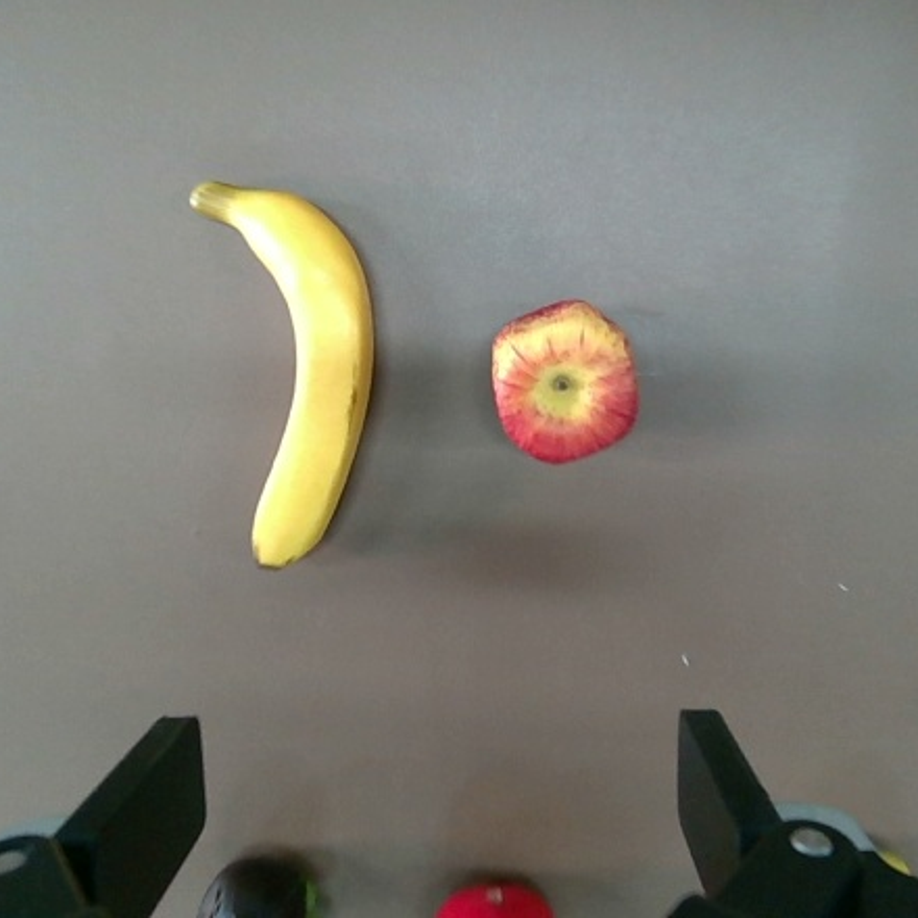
* **vertical error from the tool axis to the banana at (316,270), wrist view (centimetres):** up: 11.5
* **forward distance from the gripper tips along the gripper's pointing direction to the banana (centimetres):** 21.6
* **lateral and vertical end effector move to the apple at (562,364) (centimetres):** right: 3.8, then up: 7.2
* **sideways offset of the banana from fingertips (centimetres):** left: 7.3
* **jaw tips to the apple at (562,364) forward along the gripper's axis (centimetres):** 18.9
